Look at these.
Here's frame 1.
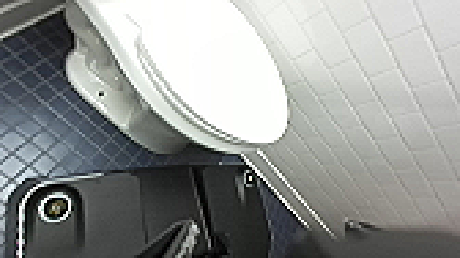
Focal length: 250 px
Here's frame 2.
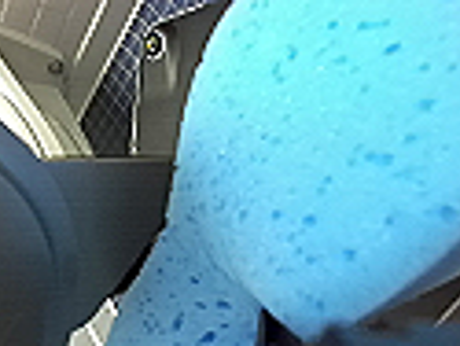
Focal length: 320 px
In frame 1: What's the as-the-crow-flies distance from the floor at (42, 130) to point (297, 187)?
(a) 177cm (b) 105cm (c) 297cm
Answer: b
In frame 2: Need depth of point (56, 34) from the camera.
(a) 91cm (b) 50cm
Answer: a
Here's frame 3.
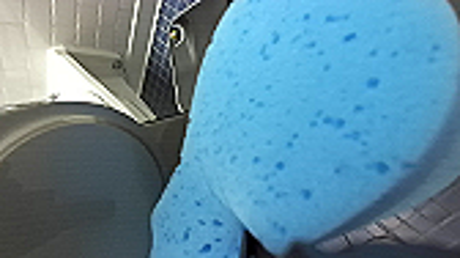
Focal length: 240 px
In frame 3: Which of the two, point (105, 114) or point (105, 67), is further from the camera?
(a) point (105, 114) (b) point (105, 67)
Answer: b
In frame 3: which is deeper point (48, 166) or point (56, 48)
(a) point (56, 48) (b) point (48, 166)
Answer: a
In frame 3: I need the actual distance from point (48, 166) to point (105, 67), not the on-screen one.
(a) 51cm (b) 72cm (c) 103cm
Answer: c
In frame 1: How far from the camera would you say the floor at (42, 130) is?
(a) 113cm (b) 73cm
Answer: b
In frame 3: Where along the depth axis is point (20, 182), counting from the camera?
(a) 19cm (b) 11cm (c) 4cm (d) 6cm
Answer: b
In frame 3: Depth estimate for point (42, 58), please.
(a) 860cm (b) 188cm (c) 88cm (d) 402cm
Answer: c
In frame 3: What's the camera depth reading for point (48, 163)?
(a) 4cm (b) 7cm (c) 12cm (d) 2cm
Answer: c
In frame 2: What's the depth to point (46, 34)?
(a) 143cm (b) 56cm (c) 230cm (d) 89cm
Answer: d
